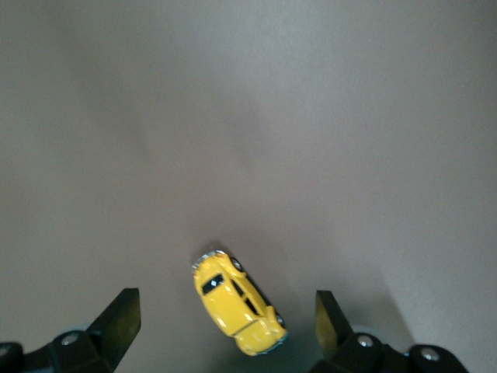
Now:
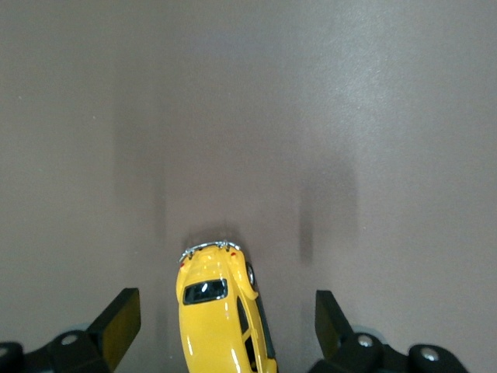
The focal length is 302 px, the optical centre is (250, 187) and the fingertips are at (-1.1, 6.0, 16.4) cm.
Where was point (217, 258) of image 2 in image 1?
[212, 262]
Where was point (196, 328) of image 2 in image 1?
[217, 307]
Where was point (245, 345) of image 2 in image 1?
[247, 303]
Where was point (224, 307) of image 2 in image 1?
[226, 289]
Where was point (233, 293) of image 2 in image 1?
[227, 278]
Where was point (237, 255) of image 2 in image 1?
[223, 256]
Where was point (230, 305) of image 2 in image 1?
[229, 286]
